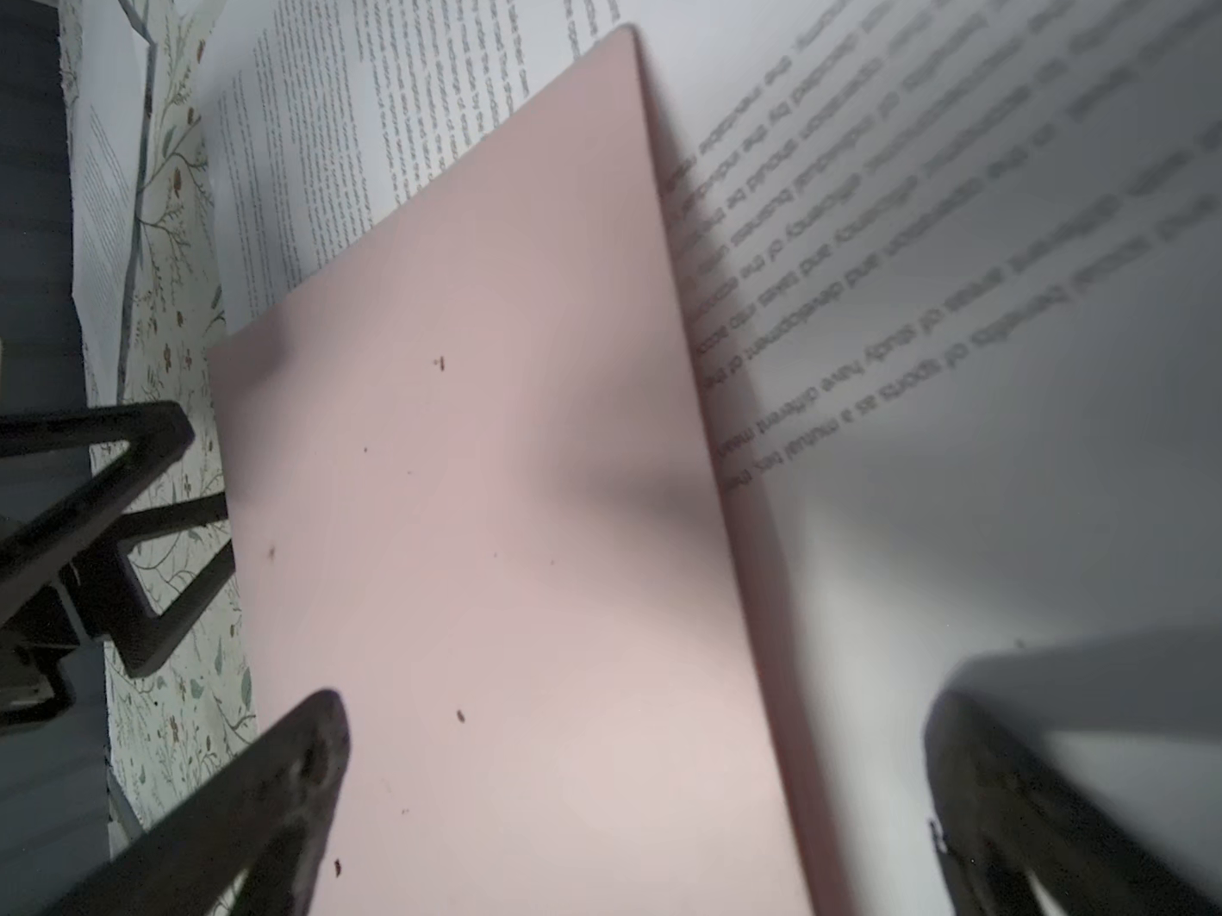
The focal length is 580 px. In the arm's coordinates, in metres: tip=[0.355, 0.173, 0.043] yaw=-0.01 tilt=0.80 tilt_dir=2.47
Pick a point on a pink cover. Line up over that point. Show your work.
Pink cover: at (482, 533)
Where the gripper would land: (723, 659)
Gap right in the image ≈ -0.066 m
Gap up in the image ≈ 0.016 m
Image right, in the arm's axes = (cos(yaw), sin(yaw)) = (cos(-0.01), sin(-0.01)) = (1.000, -0.010)
Image up, in the arm's axes = (-sin(yaw), cos(yaw)) = (0.010, 1.000)
Move = gap right × image right + gap up × image up = -0.066 × (1.000, -0.010) + 0.016 × (0.010, 1.000) = (-0.066, 0.017) m
New position = tip + move = (0.355, 0.173) + (-0.066, 0.017) = (0.289, 0.190) m
Length of the move = √((-0.066)² + 0.017²) = 0.068 m
Lined up already (within 0.02 m)? 0.068 ≥ 0.02, so no
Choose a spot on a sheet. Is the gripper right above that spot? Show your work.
Sheet: at (1074, 182)
Where the gripper would land: (723, 659)
Gap right in the image ≈ 0.056 m
Gap up in the image ≈ 0.078 m
Image right, in the arm's axes = (cos(yaw), sin(yaw)) = (cos(-0.01), sin(-0.01)) = (1.000, -0.010)
Image up, in the arm's axes = (-sin(yaw), cos(yaw)) = (0.010, 1.000)
Move = gap right × image right + gap up × image up = 0.056 × (1.000, -0.010) + 0.078 × (0.010, 1.000) = (0.057, 0.077) m
New position = tip + move = (0.355, 0.173) + (0.057, 0.077) = (0.412, 0.250) m
Length of the move = √(0.057² + 0.077²) = 0.096 m
Lined up (within 0.02 m)? 0.096 ≥ 0.02, so no
